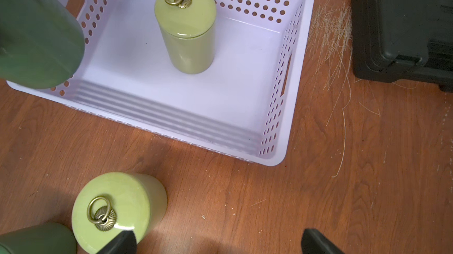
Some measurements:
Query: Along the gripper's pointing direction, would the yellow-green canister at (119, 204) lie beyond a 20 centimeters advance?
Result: Nope.
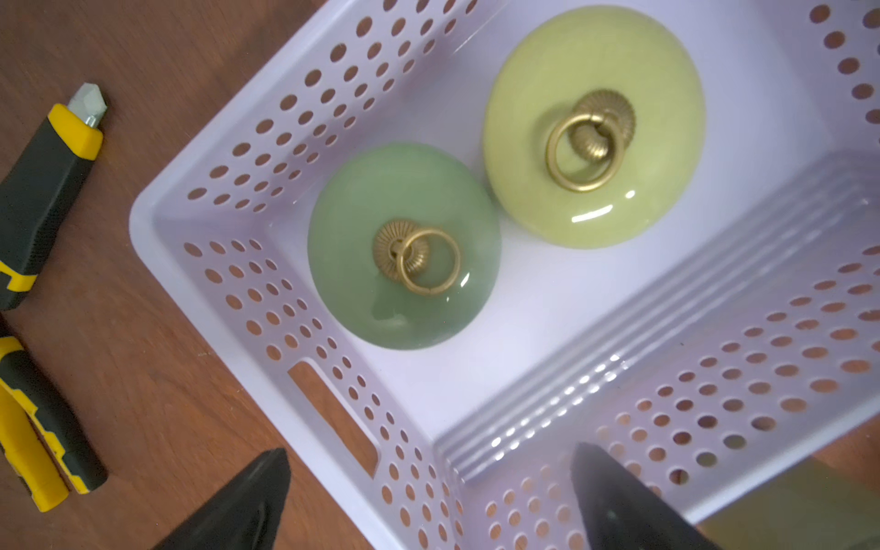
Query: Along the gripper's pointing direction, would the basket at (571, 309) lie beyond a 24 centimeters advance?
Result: Nope.
